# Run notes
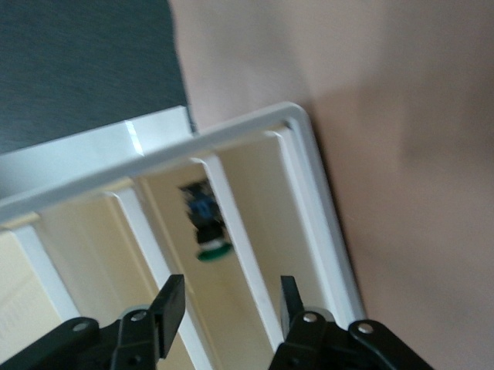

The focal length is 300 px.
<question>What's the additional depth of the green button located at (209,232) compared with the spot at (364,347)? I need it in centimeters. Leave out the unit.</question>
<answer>18.5</answer>
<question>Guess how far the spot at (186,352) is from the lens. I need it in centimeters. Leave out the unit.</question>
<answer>24.8</answer>
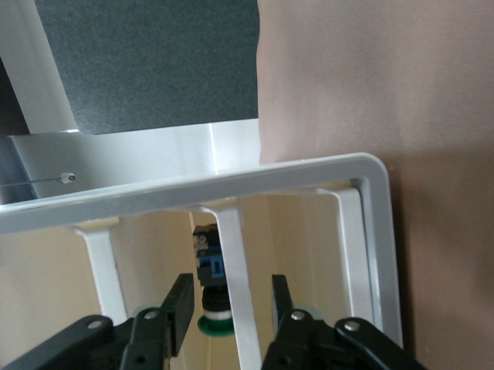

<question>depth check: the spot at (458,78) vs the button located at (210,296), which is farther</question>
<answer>button located at (210,296)</answer>
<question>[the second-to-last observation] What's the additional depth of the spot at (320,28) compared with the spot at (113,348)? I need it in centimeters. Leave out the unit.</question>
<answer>10.6</answer>
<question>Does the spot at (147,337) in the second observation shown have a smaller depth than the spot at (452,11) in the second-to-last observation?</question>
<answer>yes</answer>
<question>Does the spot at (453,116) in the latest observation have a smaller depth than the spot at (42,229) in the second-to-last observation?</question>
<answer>yes</answer>
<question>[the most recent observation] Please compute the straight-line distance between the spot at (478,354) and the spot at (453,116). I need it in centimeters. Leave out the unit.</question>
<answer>9.9</answer>
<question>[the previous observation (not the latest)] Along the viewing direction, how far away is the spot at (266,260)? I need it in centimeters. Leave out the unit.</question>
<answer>26.9</answer>
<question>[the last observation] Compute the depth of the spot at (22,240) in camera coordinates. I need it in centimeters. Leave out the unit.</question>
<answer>15.5</answer>
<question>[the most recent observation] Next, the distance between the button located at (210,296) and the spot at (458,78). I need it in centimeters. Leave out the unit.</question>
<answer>18.9</answer>
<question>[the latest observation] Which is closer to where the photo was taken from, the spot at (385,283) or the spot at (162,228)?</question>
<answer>spot at (385,283)</answer>
